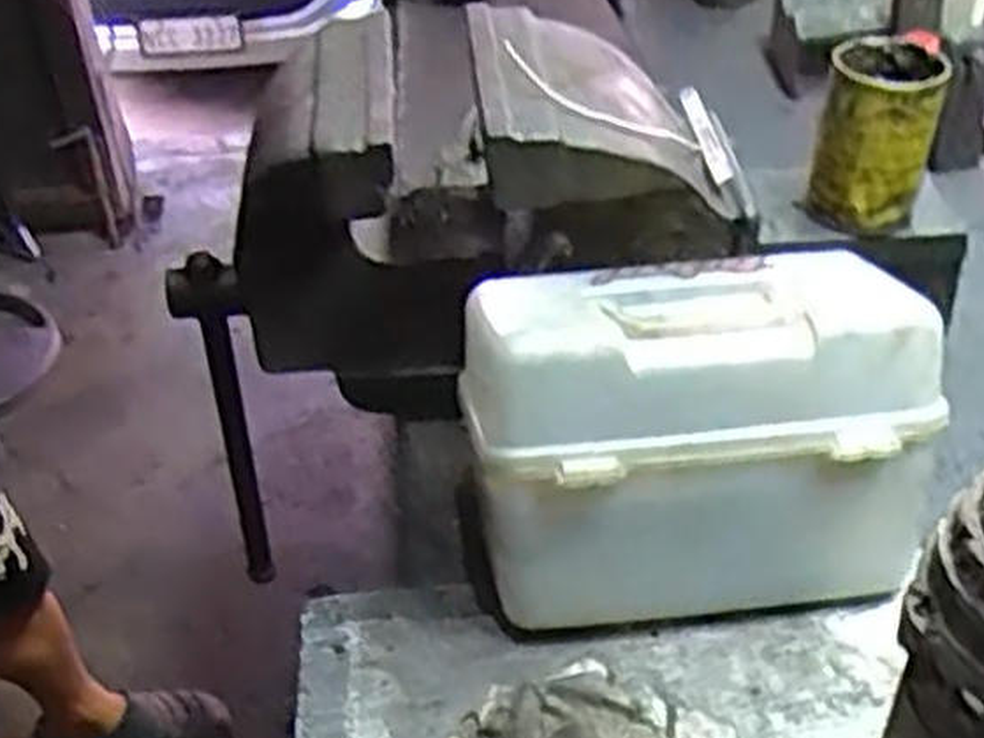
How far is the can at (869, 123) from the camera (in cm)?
87.1
